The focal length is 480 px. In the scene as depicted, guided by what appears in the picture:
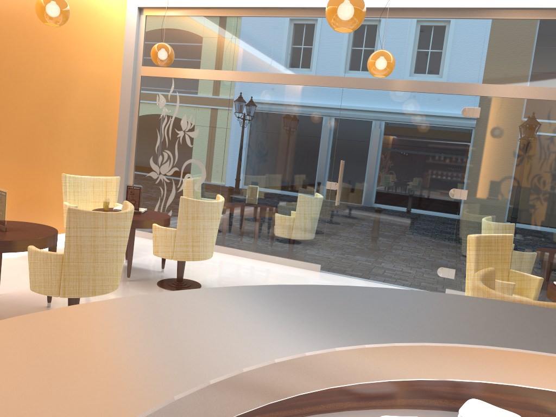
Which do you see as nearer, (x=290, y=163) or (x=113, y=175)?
(x=290, y=163)

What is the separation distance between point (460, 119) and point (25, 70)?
532cm

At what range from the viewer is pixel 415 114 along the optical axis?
6.06 metres

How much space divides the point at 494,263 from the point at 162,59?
4.53 m

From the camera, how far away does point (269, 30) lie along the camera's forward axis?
21.8ft

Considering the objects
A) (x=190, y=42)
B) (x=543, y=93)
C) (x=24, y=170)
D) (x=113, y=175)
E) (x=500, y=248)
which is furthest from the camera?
(x=113, y=175)

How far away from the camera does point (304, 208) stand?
21.8 ft

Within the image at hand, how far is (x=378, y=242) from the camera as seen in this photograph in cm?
632

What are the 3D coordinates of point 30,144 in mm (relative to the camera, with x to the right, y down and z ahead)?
(-3111, -807, 6043)

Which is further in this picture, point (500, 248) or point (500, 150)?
point (500, 150)

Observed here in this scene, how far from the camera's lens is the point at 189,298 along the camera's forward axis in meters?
1.37

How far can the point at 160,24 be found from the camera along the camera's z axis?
7240mm

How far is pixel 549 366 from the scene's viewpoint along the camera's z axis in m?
1.25

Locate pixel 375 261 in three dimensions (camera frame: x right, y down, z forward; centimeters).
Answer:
(129, 70, 635)

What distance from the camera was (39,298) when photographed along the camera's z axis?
173 inches

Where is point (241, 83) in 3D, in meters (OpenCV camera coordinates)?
(-0.51, -1.77, 6.85)

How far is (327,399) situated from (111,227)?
257 centimetres

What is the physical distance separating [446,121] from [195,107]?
353 centimetres

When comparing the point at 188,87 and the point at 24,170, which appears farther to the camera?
the point at 188,87

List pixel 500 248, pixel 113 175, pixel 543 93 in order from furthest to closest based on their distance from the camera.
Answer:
pixel 113 175
pixel 543 93
pixel 500 248

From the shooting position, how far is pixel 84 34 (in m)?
6.63

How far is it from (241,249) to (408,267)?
2.35 metres

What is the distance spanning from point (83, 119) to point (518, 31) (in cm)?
574
